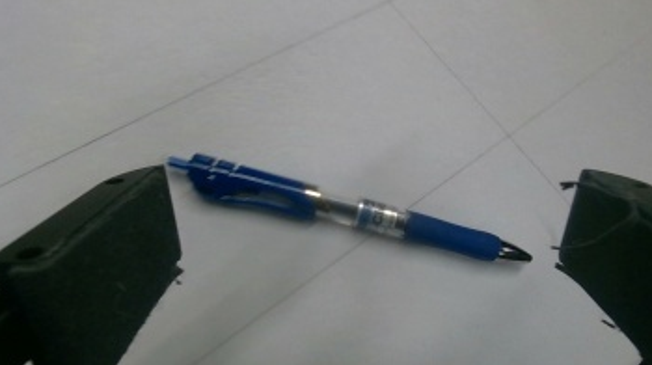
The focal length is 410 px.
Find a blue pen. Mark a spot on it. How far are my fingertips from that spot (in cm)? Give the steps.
Where the fingertips would meet: at (360, 202), depth ~ 10.8 cm
Blue pen: at (233, 185), depth ~ 15.1 cm
Forward = object depth - fingertip depth = 15.1 - 10.8 = 4.3 cm
Right of the fingertips ~ -4.5 cm
Down from the fingertips ~ -0.8 cm
Total distance = sqrt(forward**2 + right**2 + down**2) = sqrt(4.3**2 + (-4.5)**2 + (-0.8)**2) = 6.3 cm
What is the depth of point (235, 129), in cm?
16.7
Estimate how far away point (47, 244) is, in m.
0.060
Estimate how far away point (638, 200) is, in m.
0.073
